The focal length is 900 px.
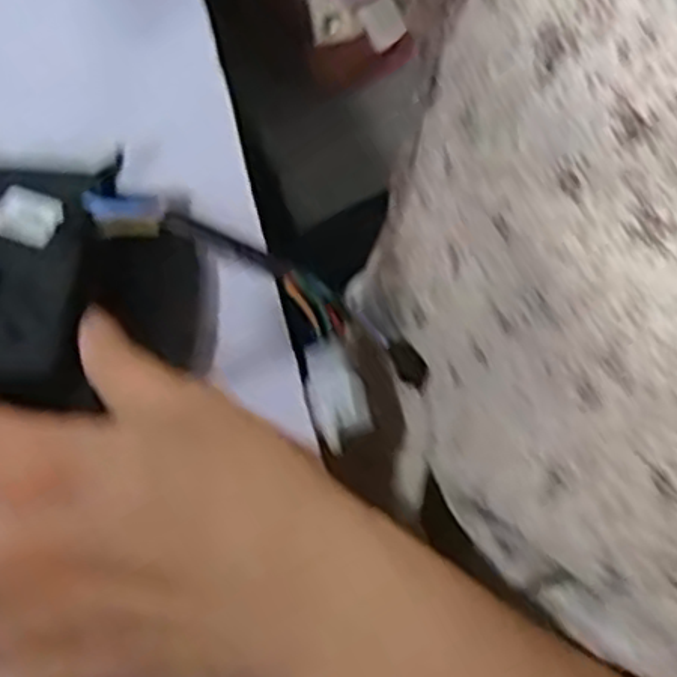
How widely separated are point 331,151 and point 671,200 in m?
0.715

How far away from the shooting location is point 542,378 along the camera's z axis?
0.229 metres

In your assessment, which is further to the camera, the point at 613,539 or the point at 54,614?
the point at 54,614

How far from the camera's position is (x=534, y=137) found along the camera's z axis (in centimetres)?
20.6

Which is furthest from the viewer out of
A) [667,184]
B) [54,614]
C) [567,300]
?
[54,614]

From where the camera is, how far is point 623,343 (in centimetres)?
18.8

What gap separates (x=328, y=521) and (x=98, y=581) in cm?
5.9

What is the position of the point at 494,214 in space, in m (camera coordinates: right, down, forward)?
(0.038, -0.030, 0.222)

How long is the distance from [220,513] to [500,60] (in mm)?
127

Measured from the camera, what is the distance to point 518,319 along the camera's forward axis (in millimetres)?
231

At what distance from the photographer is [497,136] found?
21.7 centimetres

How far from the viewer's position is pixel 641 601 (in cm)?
19.3

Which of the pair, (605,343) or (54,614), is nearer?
(605,343)

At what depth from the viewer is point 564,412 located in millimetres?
218

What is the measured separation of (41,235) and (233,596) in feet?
0.492

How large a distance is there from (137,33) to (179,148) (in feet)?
0.250

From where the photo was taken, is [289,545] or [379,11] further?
[379,11]

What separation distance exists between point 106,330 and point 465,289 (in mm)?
114

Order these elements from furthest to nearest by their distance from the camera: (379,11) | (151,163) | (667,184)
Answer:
(379,11), (151,163), (667,184)

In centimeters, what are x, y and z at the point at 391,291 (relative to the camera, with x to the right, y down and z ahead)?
(1.8, -1.6, 31.1)

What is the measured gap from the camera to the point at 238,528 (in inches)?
8.60

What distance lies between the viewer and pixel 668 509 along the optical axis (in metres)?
0.182

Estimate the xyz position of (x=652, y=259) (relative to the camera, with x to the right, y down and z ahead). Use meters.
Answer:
(0.065, -0.016, 0.187)
